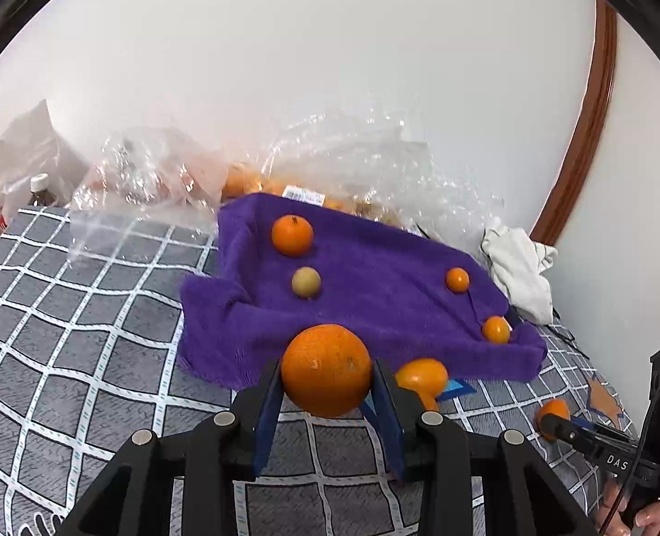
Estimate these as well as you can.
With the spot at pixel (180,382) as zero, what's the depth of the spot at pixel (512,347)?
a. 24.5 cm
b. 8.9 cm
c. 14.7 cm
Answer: b
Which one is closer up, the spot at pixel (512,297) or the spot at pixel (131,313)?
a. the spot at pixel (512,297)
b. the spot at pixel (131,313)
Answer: b
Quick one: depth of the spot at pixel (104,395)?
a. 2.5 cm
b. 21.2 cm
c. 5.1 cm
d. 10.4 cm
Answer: d
